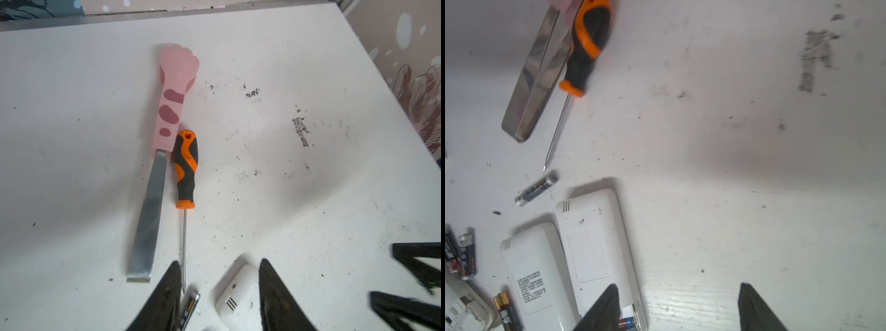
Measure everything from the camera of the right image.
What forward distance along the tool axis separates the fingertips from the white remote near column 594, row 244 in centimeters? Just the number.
7.0
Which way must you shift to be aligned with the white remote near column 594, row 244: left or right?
left
